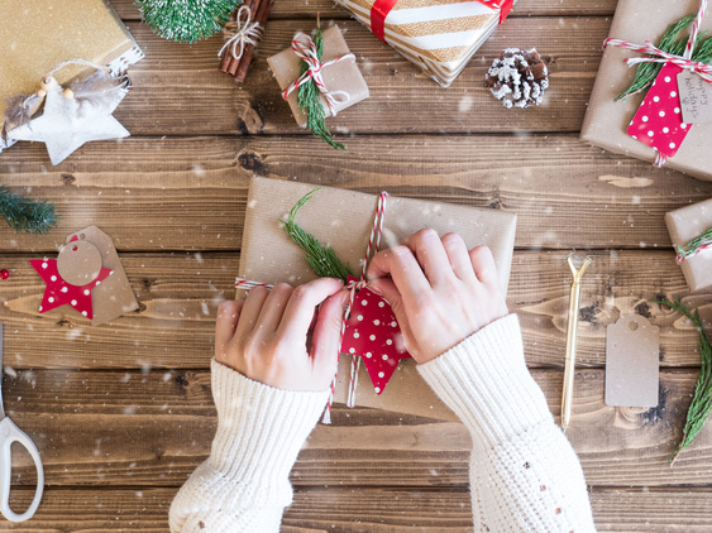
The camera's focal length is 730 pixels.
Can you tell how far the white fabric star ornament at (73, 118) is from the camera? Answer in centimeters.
60.3 cm
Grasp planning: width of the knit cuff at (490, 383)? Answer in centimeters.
8.1 cm
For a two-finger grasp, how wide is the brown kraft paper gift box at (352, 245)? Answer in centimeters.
22.2 cm
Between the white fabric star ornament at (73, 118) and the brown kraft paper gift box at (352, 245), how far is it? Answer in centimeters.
25.4 cm
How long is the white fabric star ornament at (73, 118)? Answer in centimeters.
10.3 cm
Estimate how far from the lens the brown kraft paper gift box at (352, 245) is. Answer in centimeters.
58.9 cm
